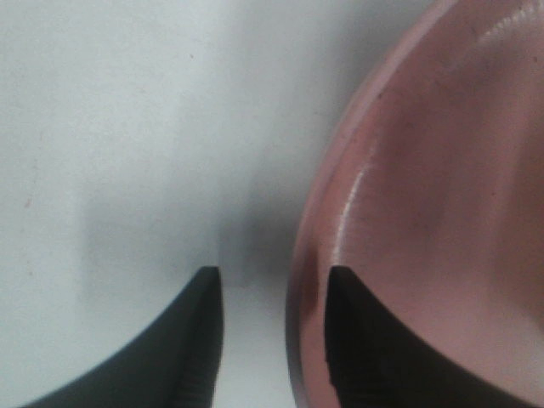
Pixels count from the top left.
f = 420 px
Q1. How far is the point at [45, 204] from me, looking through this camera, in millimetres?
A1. 132

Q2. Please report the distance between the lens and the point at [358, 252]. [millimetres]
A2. 126

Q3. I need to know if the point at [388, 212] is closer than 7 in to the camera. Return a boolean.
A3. True

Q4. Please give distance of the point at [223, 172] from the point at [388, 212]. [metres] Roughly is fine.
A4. 0.05

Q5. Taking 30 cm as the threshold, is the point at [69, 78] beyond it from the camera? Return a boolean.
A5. False

